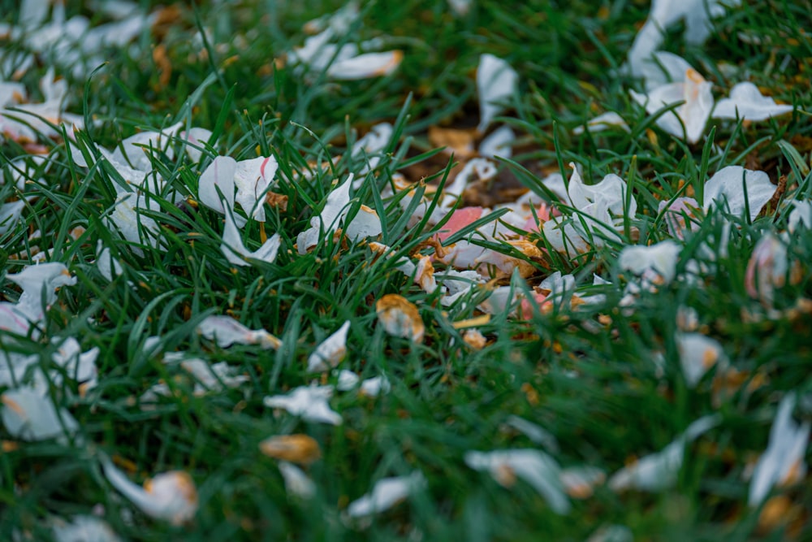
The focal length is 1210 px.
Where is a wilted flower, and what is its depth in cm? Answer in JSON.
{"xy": [157, 493], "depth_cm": 42.6}
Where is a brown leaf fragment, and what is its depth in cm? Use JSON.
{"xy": [291, 448], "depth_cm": 43.3}
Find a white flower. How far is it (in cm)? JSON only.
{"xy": [524, 470], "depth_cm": 41.0}
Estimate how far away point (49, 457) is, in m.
0.46
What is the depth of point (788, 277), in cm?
45.3
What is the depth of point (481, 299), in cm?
52.6
